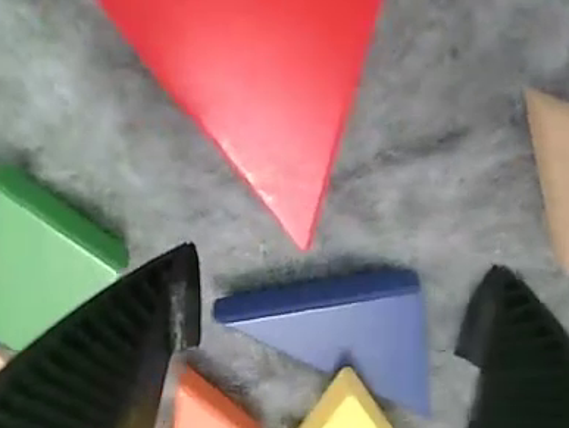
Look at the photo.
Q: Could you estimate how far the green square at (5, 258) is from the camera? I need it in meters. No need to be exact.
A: 0.14 meters
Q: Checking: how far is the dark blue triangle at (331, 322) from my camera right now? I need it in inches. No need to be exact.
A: 6 inches
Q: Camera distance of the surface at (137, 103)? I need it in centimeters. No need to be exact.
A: 13 centimeters
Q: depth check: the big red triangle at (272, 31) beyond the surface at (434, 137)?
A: no
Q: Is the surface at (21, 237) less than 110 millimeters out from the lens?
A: no
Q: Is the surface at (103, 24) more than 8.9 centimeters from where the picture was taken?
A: yes
